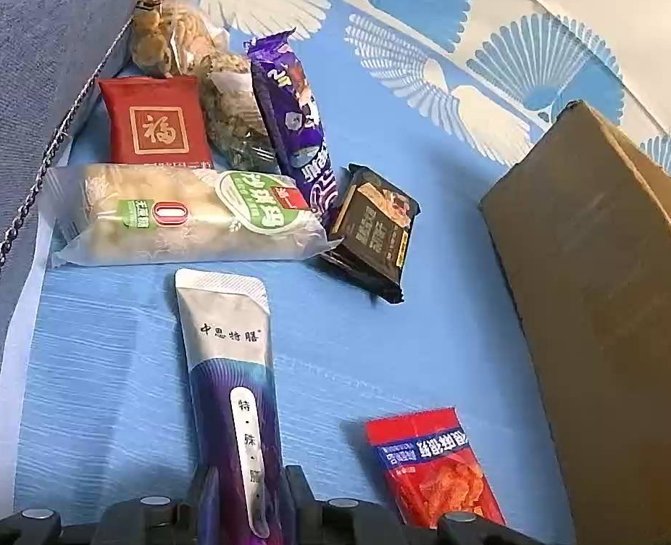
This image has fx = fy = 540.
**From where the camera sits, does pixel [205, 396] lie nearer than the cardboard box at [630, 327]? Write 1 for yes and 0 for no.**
1

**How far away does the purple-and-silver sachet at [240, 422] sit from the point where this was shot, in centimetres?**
The depth is 17.3 centimetres.

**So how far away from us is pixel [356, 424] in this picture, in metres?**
Roughly 0.224 metres from the viewpoint.

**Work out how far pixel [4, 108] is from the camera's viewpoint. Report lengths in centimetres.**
I'd estimate 11.0 centimetres.

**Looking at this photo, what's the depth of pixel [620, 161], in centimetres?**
It's 31.5 centimetres away.

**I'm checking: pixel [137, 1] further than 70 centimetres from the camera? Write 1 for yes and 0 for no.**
0

